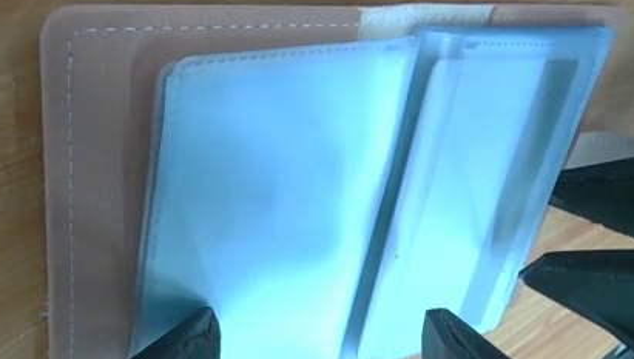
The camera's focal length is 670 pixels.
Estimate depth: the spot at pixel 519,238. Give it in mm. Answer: around 204 mm
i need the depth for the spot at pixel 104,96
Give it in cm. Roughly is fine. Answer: around 11 cm
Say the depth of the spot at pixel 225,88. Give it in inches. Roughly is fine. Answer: around 5 in
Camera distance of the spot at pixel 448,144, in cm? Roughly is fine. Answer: around 17 cm
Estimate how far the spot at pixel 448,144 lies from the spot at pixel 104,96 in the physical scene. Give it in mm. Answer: around 88 mm
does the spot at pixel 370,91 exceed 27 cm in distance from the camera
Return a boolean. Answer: false
